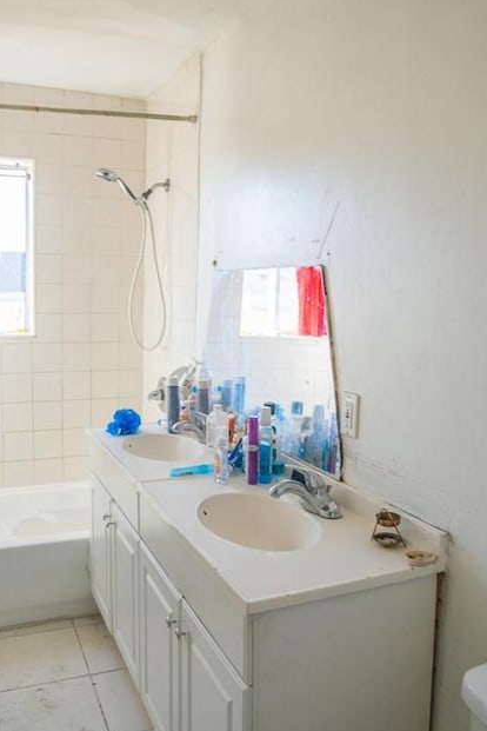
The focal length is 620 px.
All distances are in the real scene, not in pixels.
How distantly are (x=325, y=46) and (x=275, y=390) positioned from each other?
102 cm

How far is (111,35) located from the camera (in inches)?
94.8

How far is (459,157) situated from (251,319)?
3.29ft

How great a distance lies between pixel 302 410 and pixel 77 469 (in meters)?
1.96

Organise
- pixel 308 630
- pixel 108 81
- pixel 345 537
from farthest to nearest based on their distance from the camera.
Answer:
pixel 108 81
pixel 345 537
pixel 308 630

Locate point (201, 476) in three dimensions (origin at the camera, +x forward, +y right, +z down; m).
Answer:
(1.92, -0.13, 0.35)

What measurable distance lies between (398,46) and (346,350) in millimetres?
742

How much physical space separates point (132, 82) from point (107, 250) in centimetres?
85

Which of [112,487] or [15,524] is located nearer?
[112,487]

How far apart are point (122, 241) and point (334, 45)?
1926mm

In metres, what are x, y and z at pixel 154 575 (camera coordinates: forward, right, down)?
(1.73, -0.25, 0.60)

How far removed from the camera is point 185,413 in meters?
2.45

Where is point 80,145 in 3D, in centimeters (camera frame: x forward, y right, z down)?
(324, -87, -117)

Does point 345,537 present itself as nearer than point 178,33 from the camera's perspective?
Yes

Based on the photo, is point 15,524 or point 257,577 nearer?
point 257,577

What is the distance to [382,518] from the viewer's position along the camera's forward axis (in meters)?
1.45

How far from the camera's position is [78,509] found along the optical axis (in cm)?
325

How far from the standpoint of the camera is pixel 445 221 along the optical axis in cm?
136

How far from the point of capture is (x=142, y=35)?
2419 mm

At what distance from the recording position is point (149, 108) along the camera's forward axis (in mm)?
3296

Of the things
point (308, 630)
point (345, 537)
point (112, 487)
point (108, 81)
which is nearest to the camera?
point (308, 630)

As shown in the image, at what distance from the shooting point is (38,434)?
3.31 metres

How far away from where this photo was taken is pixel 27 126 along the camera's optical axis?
311 centimetres
